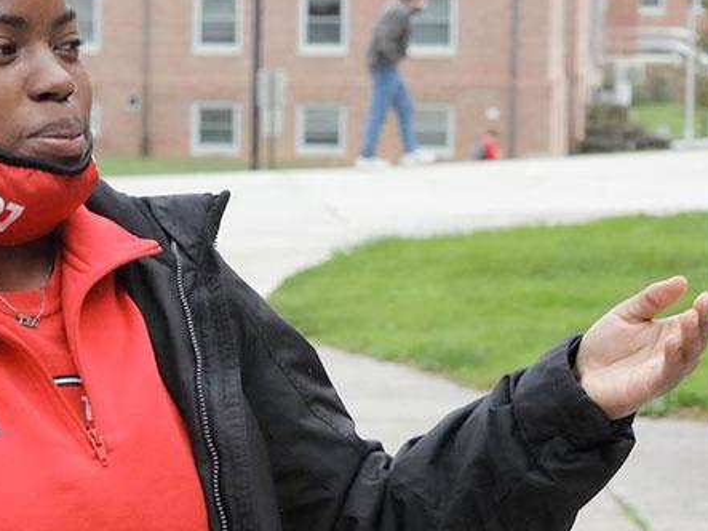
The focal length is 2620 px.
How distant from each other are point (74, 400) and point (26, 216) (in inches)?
9.4

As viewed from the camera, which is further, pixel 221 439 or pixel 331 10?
pixel 331 10

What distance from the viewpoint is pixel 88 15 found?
56.8 meters

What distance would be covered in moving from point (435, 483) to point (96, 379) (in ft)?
1.38

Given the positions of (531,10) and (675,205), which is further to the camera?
(531,10)

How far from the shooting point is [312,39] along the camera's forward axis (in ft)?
190

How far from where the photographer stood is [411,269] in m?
14.8

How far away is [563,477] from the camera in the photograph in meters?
2.98

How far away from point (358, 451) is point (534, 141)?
55.0 m

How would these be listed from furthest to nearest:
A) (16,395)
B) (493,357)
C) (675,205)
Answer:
1. (675,205)
2. (493,357)
3. (16,395)

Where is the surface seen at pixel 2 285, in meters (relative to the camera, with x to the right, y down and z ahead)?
(-0.42, 0.02, 3.09)

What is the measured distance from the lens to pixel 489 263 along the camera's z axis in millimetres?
14700

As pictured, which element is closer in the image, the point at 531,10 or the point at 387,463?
the point at 387,463

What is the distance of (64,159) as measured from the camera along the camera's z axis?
308cm

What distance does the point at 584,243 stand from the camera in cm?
1525

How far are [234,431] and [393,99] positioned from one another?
78.2 feet

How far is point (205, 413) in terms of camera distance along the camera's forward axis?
2.95m

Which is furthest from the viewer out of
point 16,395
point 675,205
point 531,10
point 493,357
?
point 531,10

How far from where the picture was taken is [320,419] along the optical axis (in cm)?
313

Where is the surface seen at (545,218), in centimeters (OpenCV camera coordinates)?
(133, -33, 1848)

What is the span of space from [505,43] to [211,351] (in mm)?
54800

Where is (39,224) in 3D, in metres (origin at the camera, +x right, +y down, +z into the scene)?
(-0.37, -0.05, 3.06)

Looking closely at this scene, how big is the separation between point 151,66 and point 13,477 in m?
55.2
